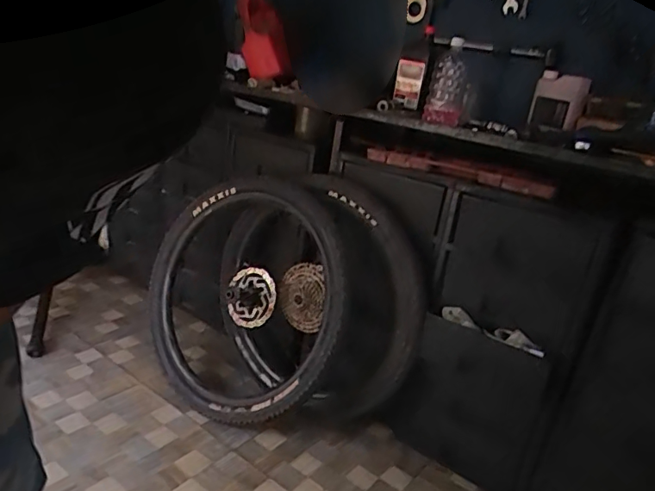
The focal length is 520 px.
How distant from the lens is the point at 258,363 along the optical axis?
1561 millimetres

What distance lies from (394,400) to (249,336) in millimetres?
473

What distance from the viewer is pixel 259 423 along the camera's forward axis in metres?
1.364

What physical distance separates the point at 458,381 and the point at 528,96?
0.755 meters

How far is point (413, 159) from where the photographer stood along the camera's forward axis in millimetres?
1273

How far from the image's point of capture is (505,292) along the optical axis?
3.775 feet

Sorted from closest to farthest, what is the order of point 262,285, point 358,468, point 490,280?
point 490,280 < point 358,468 < point 262,285

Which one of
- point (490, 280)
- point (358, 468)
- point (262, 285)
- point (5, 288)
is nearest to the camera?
point (5, 288)

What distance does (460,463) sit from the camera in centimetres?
135.6

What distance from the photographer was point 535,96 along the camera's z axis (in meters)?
1.337

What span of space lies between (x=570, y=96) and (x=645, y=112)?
7.90 inches

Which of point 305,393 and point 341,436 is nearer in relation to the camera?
point 305,393

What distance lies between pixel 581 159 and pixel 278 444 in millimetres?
1002

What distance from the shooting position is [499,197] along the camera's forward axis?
3.732ft

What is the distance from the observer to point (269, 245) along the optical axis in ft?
5.082

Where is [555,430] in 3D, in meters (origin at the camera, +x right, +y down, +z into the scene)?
(0.513, 0.416, 1.164)

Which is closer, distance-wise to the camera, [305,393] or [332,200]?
[305,393]

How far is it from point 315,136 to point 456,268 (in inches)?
23.09

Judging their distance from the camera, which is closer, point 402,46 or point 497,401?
point 497,401

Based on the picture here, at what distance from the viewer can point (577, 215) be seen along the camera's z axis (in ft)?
3.261

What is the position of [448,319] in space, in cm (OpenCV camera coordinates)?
(29.2, 17.8, 124.8)

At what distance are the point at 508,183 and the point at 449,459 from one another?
2.462 feet

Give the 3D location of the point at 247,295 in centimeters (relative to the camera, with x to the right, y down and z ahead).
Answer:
(-22.8, 14.4, 147.8)
